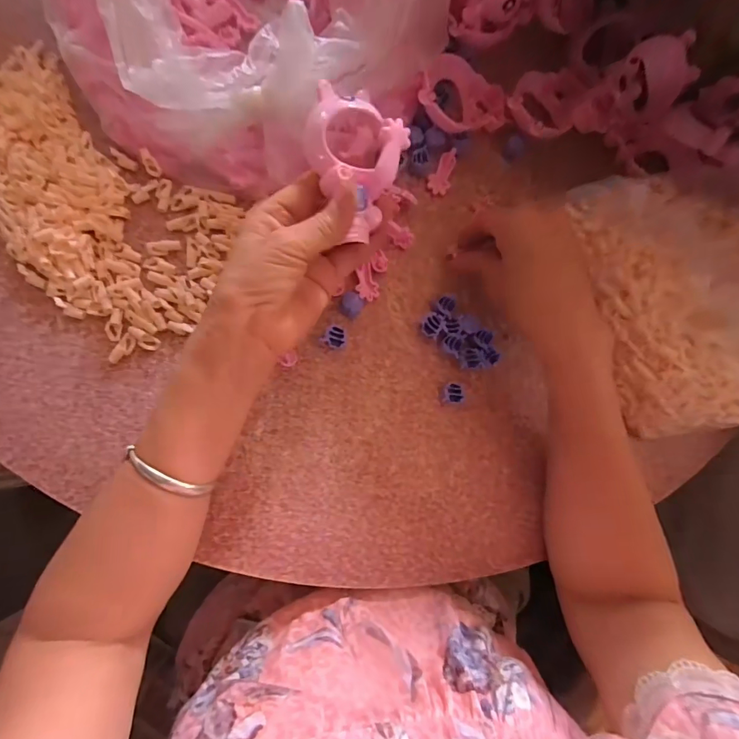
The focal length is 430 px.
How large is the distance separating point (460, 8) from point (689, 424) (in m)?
0.41

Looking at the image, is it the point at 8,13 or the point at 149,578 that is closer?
the point at 149,578

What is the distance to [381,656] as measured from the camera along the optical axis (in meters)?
0.29

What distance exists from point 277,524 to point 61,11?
42.1cm

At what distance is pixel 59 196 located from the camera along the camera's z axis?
32.1 centimetres

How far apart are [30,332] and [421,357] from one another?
0.30 metres

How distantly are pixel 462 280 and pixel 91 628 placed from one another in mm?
368

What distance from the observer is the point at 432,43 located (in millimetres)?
372

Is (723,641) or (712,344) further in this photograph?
(723,641)

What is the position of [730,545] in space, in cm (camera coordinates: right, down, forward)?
(38.6, 19.2, 47.1)

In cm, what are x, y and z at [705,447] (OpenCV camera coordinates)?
(30.7, 7.4, 40.9)

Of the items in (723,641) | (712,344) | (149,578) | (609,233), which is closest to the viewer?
(149,578)

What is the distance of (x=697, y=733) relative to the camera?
217mm

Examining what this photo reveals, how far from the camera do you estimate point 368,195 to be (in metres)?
0.30

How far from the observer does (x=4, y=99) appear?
0.33 meters

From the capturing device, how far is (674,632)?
0.29m

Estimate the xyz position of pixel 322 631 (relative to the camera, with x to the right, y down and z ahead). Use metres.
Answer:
(-0.036, 0.198, 0.308)

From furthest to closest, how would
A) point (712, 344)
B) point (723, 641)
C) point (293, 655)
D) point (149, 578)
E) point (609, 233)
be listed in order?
point (723, 641), point (609, 233), point (712, 344), point (293, 655), point (149, 578)

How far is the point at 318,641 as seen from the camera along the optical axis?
302 mm

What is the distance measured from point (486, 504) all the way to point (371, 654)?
0.483 ft

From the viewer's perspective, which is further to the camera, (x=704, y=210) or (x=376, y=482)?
(x=704, y=210)

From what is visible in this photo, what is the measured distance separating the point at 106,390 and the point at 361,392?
0.642 feet

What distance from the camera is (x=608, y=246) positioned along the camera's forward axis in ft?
1.26
